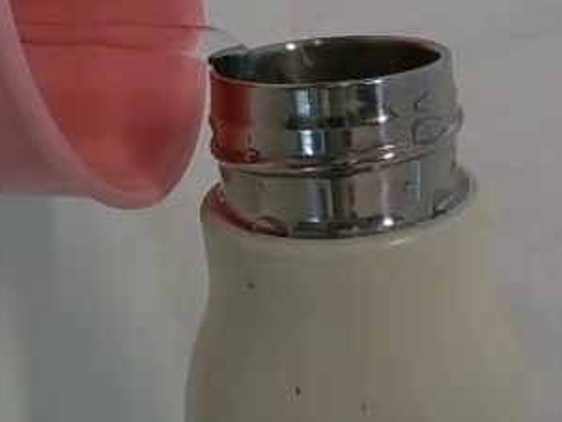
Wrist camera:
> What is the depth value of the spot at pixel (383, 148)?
It's roughly 11 cm from the lens.
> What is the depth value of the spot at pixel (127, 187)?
It's roughly 12 cm from the lens.
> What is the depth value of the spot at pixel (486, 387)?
It's roughly 12 cm from the lens.
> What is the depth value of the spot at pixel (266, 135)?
It's roughly 11 cm from the lens.
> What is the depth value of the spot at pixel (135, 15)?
It's roughly 15 cm from the lens.
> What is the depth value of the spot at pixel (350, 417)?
It's roughly 11 cm from the lens.
